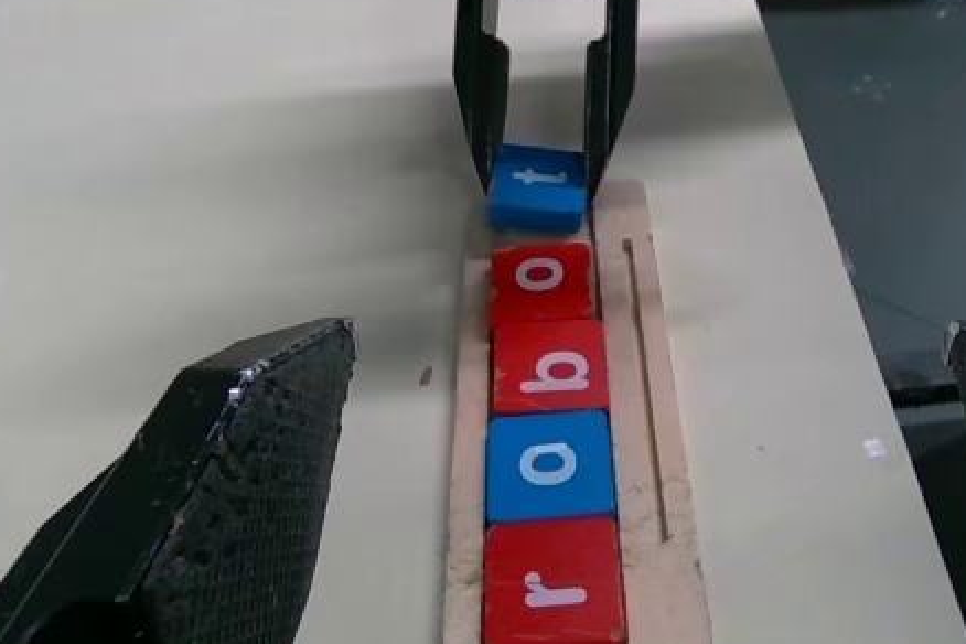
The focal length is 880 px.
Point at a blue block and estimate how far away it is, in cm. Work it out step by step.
Location: (545, 459)
Opposite edges: (487, 470), (613, 461)
Size in the image = sqrt((613 - 487)**2 + (470 - 461)**2) = 126 px
True size ~ 3.2 cm
Depth = focal length * true size / size in the image = 880 * 3.2 / 126 = 22.3 cm
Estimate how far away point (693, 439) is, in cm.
23.5
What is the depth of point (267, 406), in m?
0.078
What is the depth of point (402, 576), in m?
0.212
